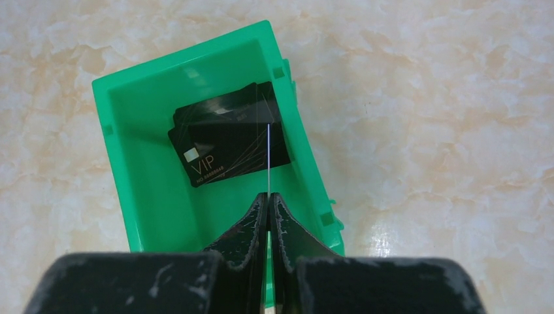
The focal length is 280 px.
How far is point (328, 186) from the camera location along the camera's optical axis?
0.236 metres

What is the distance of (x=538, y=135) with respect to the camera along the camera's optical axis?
22.4cm

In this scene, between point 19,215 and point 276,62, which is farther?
point 19,215

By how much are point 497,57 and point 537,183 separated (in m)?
0.107

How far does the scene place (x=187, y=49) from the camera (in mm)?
174

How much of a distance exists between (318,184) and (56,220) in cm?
24.8

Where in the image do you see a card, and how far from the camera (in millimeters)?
[268, 160], 218 millimeters

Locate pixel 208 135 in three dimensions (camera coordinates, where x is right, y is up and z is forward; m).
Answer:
(-0.056, 0.019, 0.230)

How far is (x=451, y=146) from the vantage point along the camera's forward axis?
23.0 cm

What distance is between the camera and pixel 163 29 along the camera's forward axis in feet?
0.858

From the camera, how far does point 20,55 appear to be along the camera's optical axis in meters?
0.273

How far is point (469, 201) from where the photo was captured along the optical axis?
0.225 meters

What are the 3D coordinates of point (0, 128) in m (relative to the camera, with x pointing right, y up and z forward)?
(-0.265, 0.029, 0.268)

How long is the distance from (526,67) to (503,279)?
0.565ft

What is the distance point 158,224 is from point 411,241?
0.193 meters

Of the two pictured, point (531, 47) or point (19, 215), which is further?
point (19, 215)

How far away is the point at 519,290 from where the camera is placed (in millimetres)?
216

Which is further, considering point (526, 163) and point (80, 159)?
point (80, 159)
